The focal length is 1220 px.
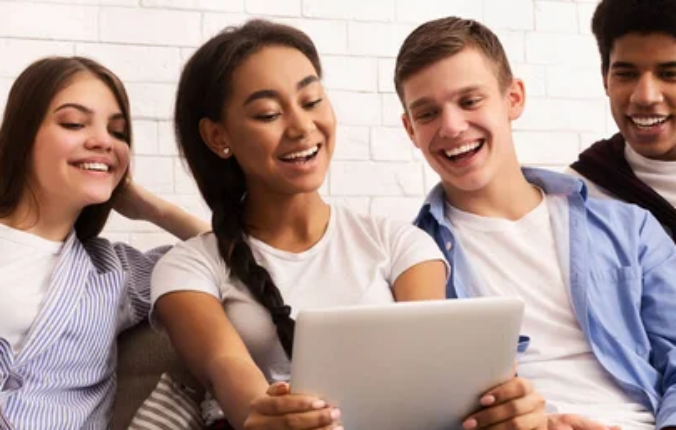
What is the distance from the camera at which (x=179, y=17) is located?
11.0ft

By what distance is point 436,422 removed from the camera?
1.51 m

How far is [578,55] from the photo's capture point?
12.3 feet

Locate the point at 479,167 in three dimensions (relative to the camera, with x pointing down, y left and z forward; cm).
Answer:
(-8, -23, 198)

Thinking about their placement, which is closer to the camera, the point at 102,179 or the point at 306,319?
the point at 306,319

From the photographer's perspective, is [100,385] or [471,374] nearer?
[471,374]

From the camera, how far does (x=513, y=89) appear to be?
83.2 inches

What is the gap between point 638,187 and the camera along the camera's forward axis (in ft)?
7.09

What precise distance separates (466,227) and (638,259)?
281 millimetres

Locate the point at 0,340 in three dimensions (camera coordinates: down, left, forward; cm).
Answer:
(18, 48, 174)

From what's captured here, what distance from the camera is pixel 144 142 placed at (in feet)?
10.8

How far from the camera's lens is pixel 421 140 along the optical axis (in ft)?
6.63

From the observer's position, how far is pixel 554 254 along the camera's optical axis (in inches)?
77.7

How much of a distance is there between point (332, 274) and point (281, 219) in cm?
15

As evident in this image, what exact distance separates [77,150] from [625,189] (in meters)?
0.96

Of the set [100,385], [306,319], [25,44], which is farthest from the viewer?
[25,44]

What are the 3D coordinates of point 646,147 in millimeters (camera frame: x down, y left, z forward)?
(-122, -556, 2221)

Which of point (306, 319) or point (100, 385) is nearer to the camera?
point (306, 319)

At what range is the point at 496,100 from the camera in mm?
2014

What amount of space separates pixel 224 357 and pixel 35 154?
500mm

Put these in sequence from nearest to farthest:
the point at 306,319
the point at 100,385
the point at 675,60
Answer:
the point at 306,319 → the point at 100,385 → the point at 675,60

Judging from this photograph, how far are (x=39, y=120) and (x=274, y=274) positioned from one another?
45 centimetres

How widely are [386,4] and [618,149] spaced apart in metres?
1.43
